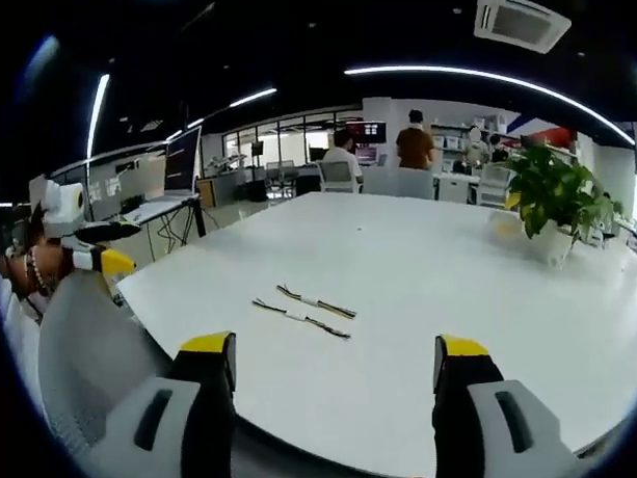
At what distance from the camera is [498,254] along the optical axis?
1.494 feet

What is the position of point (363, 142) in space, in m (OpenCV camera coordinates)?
(0.697, -1.538, 3.217)

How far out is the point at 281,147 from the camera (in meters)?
6.088

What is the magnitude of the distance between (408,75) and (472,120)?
1944mm

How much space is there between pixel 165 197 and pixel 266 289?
696 millimetres

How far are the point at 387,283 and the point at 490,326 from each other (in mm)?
215

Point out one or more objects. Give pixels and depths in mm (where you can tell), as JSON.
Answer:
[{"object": "white table", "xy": [436, 259], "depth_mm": 468}, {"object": "potted plant", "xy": [556, 197]}]

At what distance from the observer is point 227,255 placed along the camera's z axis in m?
0.564

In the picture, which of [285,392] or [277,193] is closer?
[285,392]

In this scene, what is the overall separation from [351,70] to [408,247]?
14.294ft

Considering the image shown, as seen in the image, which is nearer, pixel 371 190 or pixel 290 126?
pixel 371 190

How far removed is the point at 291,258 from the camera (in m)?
0.528

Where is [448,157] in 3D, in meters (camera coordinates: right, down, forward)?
(3.152, -2.026, 4.437)

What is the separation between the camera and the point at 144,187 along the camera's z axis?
4.536 m

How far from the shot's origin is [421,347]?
0.808ft

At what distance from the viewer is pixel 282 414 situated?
17.6 cm

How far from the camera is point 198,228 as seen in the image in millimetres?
870

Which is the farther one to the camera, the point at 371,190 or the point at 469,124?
the point at 469,124
